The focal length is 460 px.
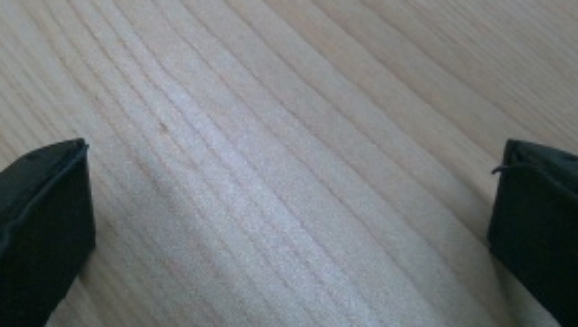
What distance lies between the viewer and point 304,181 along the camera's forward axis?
0.107 metres

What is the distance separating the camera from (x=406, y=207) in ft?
0.349

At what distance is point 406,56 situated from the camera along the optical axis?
0.123m

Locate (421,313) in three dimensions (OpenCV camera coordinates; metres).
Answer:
(0.026, 0.030, 0.097)

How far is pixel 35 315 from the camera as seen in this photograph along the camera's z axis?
2.63 inches

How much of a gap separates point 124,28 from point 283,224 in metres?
0.070

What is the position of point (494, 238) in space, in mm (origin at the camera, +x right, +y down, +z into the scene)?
(43, 16, 103)

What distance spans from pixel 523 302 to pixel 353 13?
0.267 feet

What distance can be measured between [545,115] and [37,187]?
114mm

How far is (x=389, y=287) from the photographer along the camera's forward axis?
0.324ft

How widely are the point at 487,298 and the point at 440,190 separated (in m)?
0.024

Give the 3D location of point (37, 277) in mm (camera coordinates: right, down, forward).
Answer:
(-38, 17, 67)

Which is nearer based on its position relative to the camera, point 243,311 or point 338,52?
point 243,311

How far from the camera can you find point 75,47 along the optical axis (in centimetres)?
11.9

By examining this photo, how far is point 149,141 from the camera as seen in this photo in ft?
0.358

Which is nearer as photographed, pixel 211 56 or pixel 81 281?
pixel 81 281

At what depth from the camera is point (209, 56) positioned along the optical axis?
120mm

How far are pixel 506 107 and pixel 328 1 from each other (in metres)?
0.055

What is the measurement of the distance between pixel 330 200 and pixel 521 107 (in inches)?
2.18

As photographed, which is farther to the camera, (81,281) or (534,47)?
(534,47)

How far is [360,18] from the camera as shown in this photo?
0.128 m
